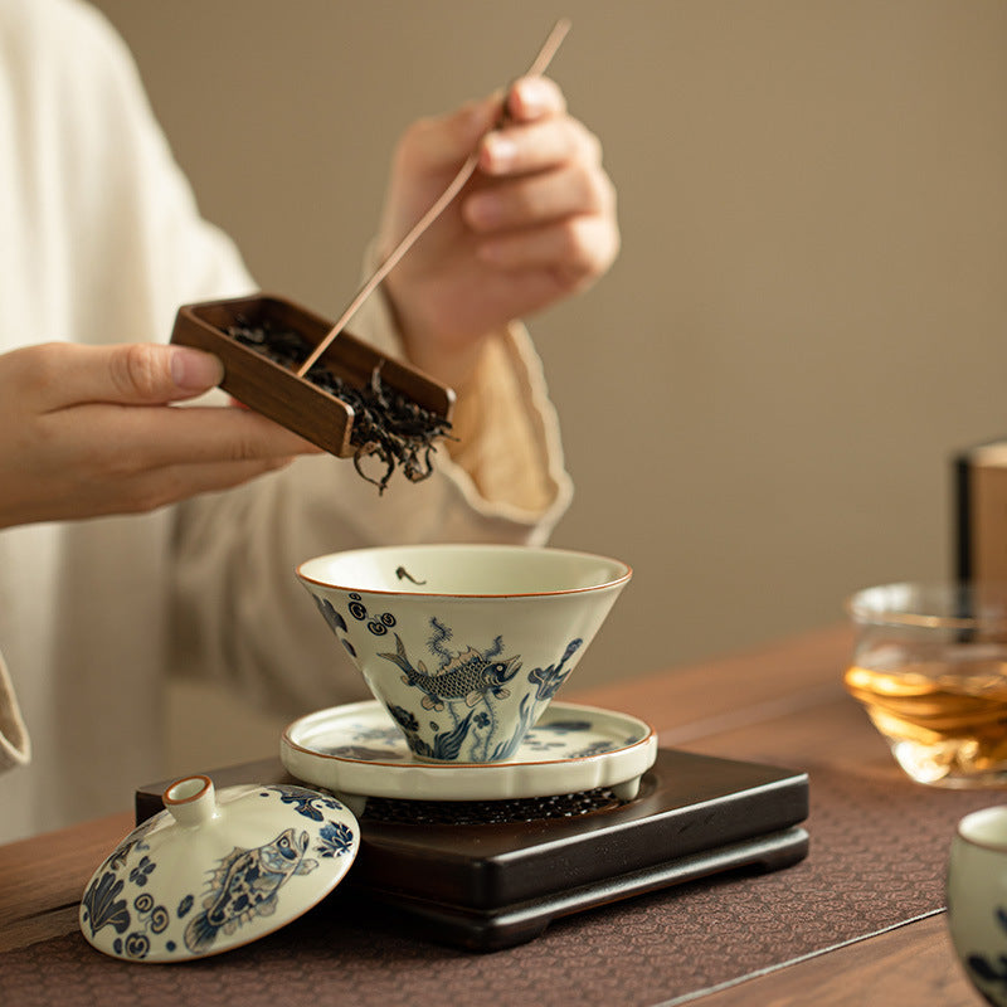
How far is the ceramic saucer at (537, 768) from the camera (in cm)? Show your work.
Edge pixels: (281, 752), (656, 752)
True span ≈ 11.9 cm
Apparent span = 656 - 281 = 375 px
Focal length ≈ 3020 px
Distance from the camera = focal length · true span / apparent span = 3020 · 11.9 / 375 = 95.8 cm
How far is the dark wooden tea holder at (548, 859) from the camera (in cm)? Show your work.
Edge pixels: (340, 889), (807, 808)
True span ≈ 14.6 cm
Apparent span = √((807 - 340)² + (889 - 808)²) = 474 px
Distance from the camera = focal length · true span / apparent span = 3020 · 14.6 / 474 = 93.0 cm
